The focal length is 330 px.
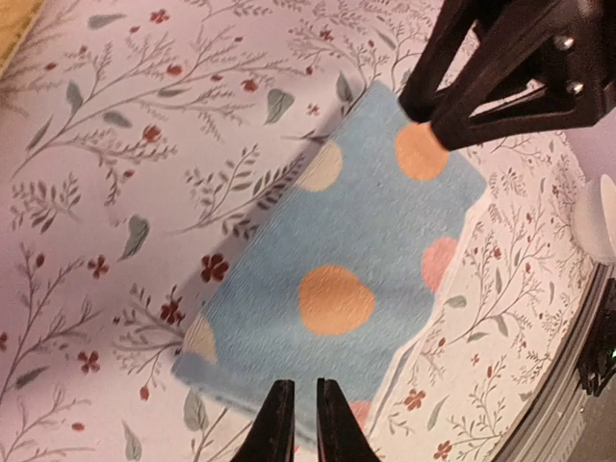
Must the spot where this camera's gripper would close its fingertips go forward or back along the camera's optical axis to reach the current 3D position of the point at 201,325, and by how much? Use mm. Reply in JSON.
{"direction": "forward", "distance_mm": 58}

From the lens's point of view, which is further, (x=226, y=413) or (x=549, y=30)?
(x=226, y=413)

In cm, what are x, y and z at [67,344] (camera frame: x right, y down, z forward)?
(-13.2, 6.6, 14.2)

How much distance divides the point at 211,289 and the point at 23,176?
141 millimetres

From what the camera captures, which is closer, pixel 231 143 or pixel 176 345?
pixel 176 345

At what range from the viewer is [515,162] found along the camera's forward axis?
314 mm

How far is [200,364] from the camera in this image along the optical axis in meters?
0.147

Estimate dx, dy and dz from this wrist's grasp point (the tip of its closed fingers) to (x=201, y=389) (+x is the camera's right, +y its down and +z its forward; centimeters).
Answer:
(-5.3, 3.1, 5.4)

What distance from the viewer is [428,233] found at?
0.219 metres

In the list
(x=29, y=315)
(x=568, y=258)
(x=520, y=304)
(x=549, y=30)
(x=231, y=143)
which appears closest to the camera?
(x=549, y=30)

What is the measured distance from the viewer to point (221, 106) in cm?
20.7

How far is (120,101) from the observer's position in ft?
0.598

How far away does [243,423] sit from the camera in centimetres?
16.6

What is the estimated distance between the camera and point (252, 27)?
231mm

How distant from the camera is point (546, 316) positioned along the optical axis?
0.282 m

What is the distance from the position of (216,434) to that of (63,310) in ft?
0.370

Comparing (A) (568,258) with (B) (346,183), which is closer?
(B) (346,183)

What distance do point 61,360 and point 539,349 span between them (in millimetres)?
410

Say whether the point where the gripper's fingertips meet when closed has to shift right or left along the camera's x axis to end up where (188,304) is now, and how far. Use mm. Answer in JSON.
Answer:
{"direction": "left", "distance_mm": 66}

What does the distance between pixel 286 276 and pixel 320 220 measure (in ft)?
0.133

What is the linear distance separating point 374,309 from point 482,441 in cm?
18.9

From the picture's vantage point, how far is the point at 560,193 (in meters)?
0.346

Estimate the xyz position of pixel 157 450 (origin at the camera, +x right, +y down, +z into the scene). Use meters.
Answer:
(-0.085, 0.129, 0.145)

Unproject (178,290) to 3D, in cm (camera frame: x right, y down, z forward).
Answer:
(-7.1, 3.6, 17.3)

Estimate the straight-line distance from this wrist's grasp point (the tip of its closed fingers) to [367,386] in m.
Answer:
0.106

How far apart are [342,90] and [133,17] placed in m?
0.180

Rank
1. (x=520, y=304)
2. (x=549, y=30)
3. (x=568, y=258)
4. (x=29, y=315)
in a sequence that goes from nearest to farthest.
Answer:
(x=549, y=30)
(x=29, y=315)
(x=520, y=304)
(x=568, y=258)
